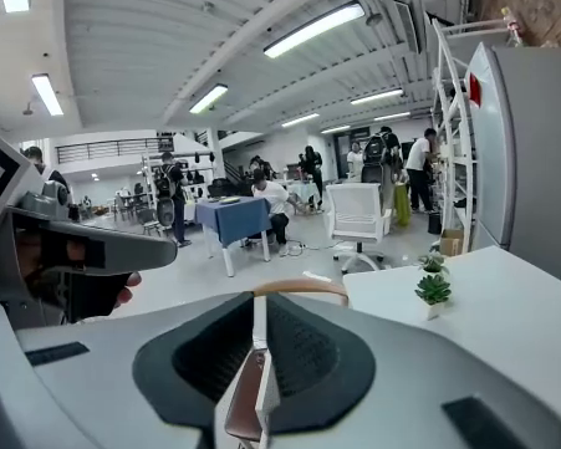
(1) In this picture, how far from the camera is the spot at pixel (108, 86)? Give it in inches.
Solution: The depth is 70.9 in.
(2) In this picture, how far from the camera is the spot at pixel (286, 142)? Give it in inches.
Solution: The depth is 197.4 in.
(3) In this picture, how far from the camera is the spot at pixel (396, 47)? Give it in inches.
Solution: The depth is 80.5 in.
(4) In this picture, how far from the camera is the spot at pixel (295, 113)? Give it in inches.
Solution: The depth is 189.9 in.
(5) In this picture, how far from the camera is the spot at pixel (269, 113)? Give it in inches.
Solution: The depth is 181.1 in.
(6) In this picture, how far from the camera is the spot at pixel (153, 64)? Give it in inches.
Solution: The depth is 69.3 in.
